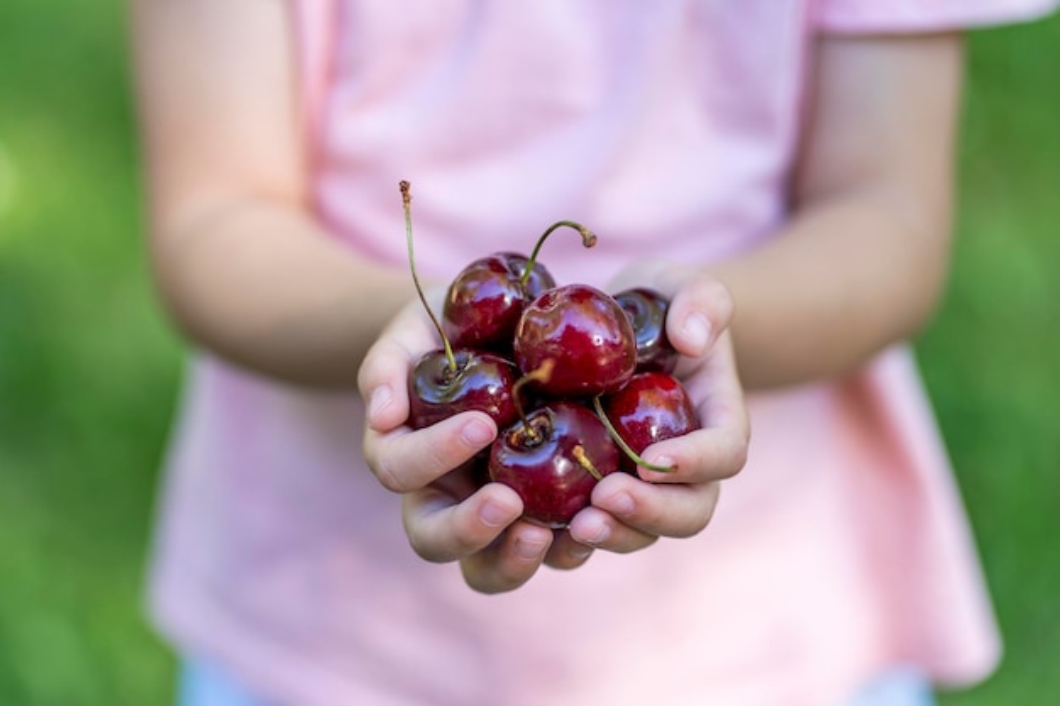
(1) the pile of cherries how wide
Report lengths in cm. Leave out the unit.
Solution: 5.1
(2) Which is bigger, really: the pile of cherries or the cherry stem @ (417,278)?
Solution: pile of cherries
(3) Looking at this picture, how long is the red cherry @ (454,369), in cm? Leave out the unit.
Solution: 5.5
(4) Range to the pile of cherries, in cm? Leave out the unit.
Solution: 44.3
